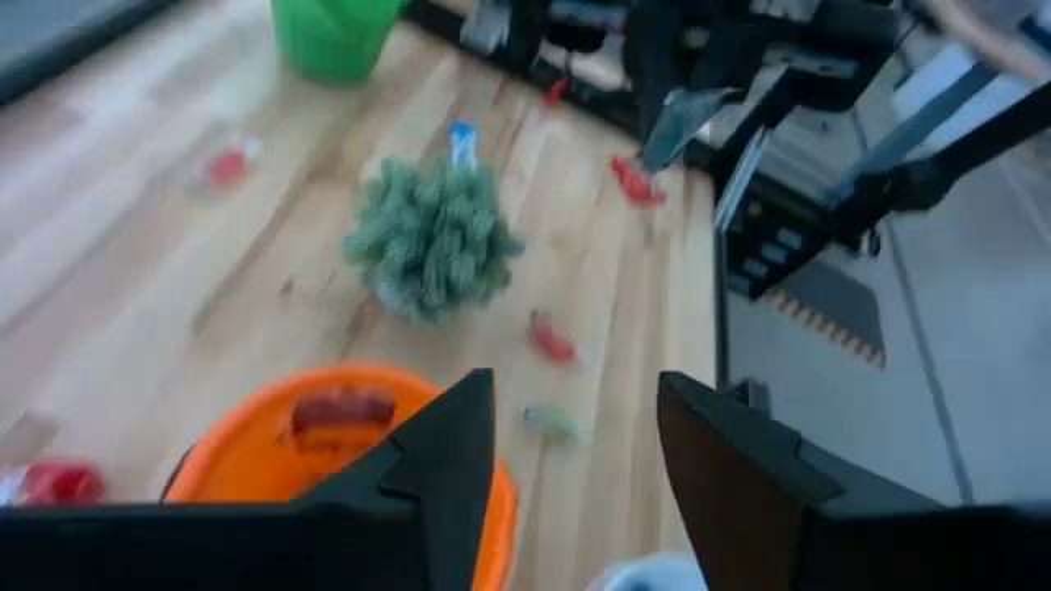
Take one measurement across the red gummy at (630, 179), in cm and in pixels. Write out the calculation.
Physical size ≈ 9.2 cm
Opposite edges: (611, 158), (654, 206)
Apparent size = sqrt((654 - 611)^2 + (206 - 158)^2) = 64 px
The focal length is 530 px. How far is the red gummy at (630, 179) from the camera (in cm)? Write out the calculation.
Depth = focal length * physical size / apparent size = 530 * 9.2 / 64 = 76.2 cm
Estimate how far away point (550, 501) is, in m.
0.450
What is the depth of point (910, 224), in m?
3.246
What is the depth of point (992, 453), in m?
2.275
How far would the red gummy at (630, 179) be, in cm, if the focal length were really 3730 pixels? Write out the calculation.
Depth = focal length * physical size / apparent size = 3730 * 9.2 / 64 = 536.2 cm
